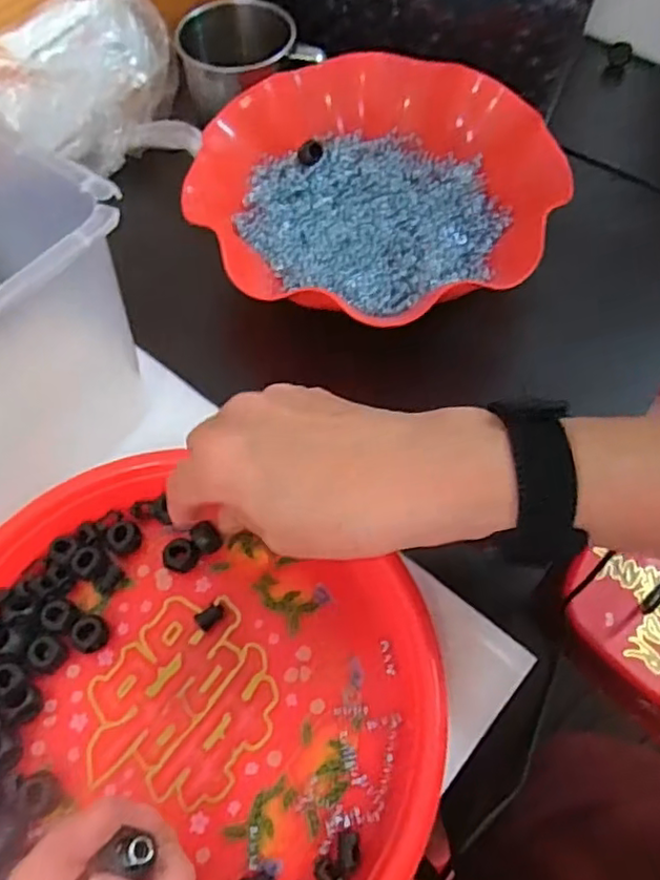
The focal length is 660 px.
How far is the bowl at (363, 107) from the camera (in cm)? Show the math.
Endpoints: (182, 190), (574, 190)
Physical size ≈ 25.9 cm
Size in pixels = 574 - 182 = 392 px
Depth = focal length · physical size / size in pixels = 660 · 25.9 / 392 = 43.6 cm
